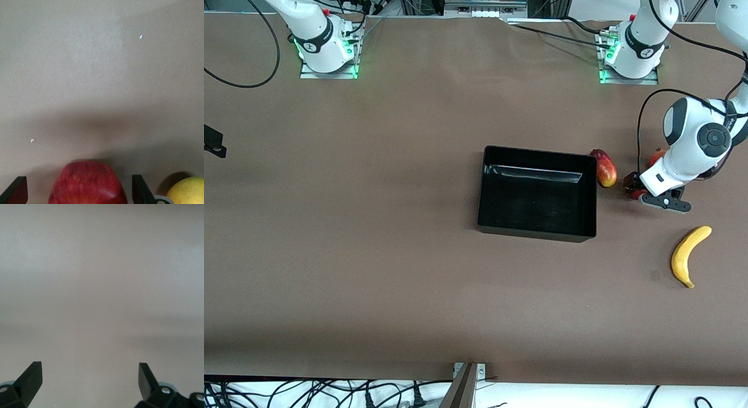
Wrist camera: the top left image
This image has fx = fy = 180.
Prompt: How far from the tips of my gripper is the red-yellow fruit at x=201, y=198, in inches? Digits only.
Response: 4.1

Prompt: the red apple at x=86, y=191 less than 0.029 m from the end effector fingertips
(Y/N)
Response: N

